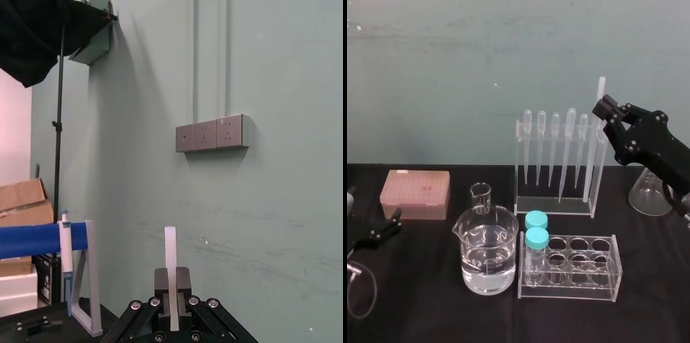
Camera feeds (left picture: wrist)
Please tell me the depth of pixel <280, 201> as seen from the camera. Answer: 0.714 metres
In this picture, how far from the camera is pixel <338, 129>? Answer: 0.625 metres
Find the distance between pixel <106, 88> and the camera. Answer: 1.403 metres
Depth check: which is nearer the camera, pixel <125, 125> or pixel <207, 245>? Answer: pixel <207, 245>
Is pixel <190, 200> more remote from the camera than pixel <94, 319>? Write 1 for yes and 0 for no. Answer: 1
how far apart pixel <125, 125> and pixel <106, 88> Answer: 0.280 metres
